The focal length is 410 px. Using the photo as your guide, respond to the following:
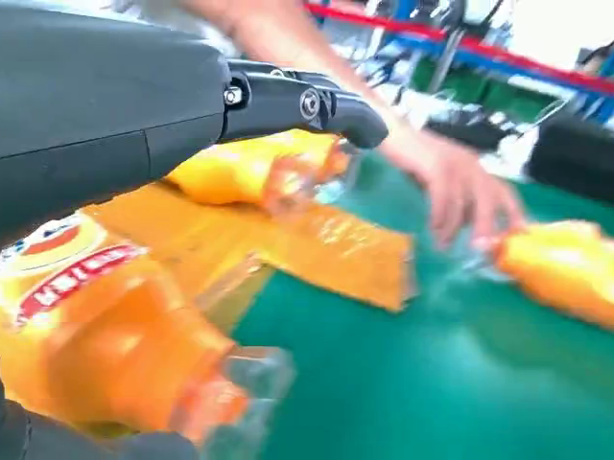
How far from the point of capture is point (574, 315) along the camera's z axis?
342 millimetres

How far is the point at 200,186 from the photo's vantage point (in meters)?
0.365

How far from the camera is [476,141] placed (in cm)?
69.9

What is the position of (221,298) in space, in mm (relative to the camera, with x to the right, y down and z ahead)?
(-58, 46, 275)

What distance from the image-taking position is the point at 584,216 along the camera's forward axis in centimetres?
54.7

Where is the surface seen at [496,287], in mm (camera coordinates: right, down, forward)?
(159, 49, 358)

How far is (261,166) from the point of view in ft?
1.167

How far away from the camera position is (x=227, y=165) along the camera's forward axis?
0.358 m

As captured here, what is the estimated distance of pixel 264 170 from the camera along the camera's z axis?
35.6 centimetres

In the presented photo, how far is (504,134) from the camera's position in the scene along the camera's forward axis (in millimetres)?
708

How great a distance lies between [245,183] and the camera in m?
0.360
